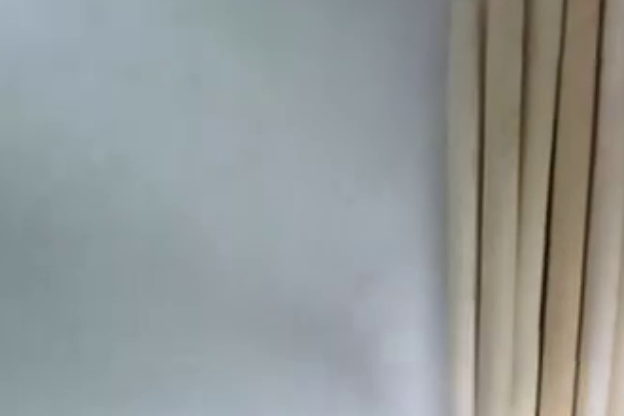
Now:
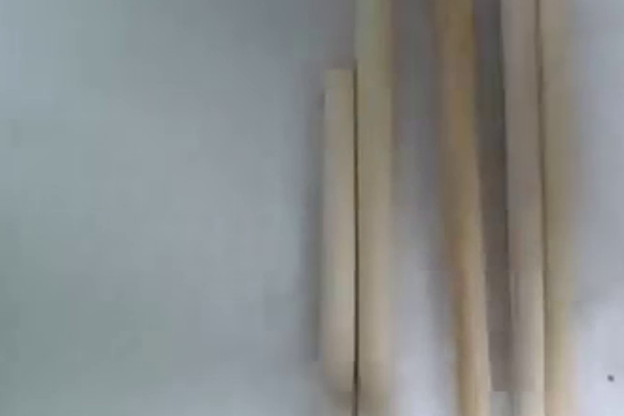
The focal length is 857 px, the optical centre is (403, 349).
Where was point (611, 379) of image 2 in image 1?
out of view
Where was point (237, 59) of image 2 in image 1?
[341, 24]
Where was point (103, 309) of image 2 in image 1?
[193, 264]
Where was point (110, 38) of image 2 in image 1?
out of view
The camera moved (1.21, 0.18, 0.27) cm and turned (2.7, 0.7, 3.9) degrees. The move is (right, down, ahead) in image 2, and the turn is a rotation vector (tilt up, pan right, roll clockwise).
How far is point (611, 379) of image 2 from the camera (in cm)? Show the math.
In image 1: out of view, so can't triangulate
Estimated depth ≈ 16.0 cm
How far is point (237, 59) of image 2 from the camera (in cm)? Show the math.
In image 1: (341, 24)
Lens distortion: small
With the camera's turn undone = (341, 24) rotated by (-2.7, -0.7, -3.9) degrees = (311, 74)
Disparity in x = 311 − 237 = 74 px
Pixels from centre = 311 − 403 = -92 px
Depth = (focal length × move right − pixels from centre × move ahead) / disparity = (857 × 1.21 − (-92) × 0.27) / 74 = (1036.97 − (-24.84)) / 74 = 1061.81 / 74 = 14.3 cm
